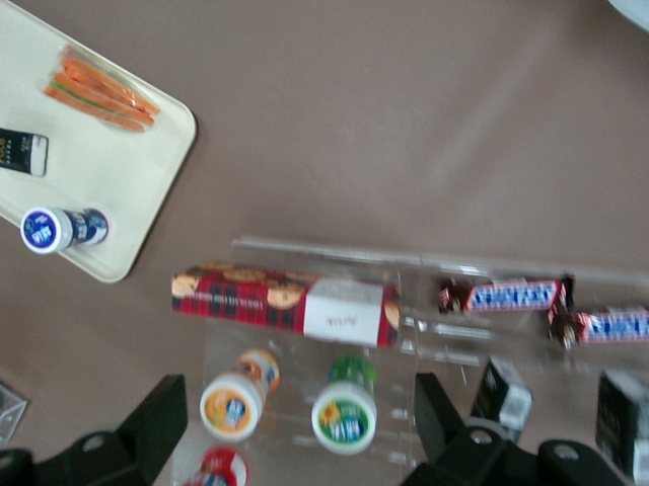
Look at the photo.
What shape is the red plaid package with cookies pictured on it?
It is a long, narrow rectangular block.
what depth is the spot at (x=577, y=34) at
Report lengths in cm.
42.7
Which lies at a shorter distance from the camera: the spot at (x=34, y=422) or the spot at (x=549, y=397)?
spot at (x=549, y=397)
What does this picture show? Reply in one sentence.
It shows a robot gripper's view of a brownish-grey surface with snacks and small bottles in clear plastic organizers, beside a cream tray holding a few more items.
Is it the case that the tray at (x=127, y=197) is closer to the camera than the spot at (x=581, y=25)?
nope
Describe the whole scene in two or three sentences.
A cream tray at the upper left holds a clear bag of orange sticks that look like carrots, a dark package and a small blue and white bottle. Toward the bottom, clear plastic organizers hold a red plaid cookie package, wrapped chocolate bars, small bottles and dark boxes. Black gripper parts show along the bottom edge.
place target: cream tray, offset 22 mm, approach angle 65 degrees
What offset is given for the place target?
22 mm
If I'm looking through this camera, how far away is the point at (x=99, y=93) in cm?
45.5
